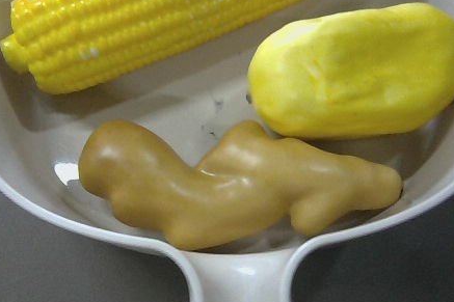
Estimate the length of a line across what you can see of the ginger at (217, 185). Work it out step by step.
Actual size ≈ 12.5 cm
Edge pixels: (83, 185), (401, 185)
Size in pixels = 401 - 83 = 318 px
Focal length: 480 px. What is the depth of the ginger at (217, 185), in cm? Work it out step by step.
Depth = focal length × actual size / size in pixels = 480 × 12.5 / 318 = 18.9 cm
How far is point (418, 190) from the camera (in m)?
0.193
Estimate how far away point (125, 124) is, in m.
0.193
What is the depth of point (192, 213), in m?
0.182
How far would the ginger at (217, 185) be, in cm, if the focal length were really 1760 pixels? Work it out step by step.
Depth = focal length × actual size / size in pixels = 1760 × 12.5 / 318 = 69.2 cm
